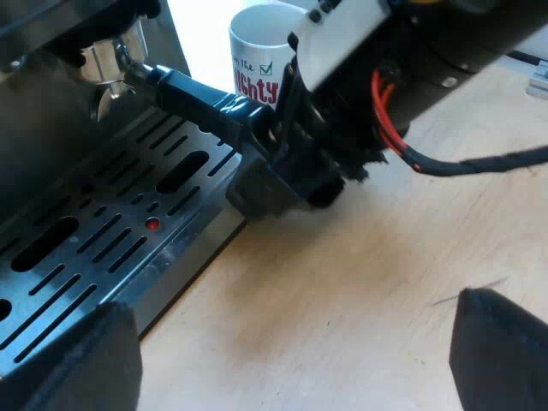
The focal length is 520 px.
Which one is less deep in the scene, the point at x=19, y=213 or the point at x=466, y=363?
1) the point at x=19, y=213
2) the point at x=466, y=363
2) the point at x=466, y=363

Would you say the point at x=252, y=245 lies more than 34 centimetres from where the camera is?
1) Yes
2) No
1) Yes

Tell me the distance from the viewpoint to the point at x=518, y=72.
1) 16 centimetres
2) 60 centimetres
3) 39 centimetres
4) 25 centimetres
2) 60 centimetres

